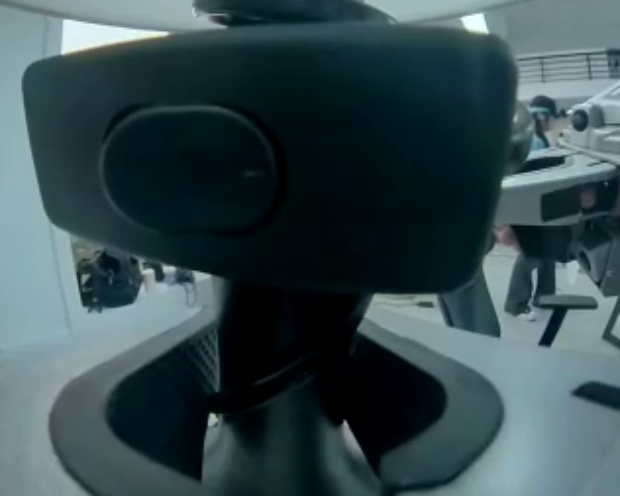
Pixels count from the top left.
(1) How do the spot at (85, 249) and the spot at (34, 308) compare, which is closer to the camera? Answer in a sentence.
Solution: The spot at (85, 249) and the spot at (34, 308) differ in depth, and the closer of them is the spot at (34, 308).
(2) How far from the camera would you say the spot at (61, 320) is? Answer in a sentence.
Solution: By my estimate, the spot at (61, 320) is 146 cm from the camera.
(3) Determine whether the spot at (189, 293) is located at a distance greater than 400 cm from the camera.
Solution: no
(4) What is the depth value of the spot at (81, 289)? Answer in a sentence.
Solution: The camera is separated from the spot at (81, 289) by 166 cm.
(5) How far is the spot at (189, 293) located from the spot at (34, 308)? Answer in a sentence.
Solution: distance from the spot at (189, 293) to the spot at (34, 308) is roughly 110 cm
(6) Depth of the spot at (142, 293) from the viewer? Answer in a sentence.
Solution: Relative to the camera, the spot at (142, 293) sits at a depth of 195 cm.
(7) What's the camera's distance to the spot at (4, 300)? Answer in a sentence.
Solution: Relative to the camera, the spot at (4, 300) sits at a depth of 116 cm.
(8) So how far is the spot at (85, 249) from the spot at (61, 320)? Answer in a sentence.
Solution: The Euclidean distance from the spot at (85, 249) to the spot at (61, 320) measures 50 cm.
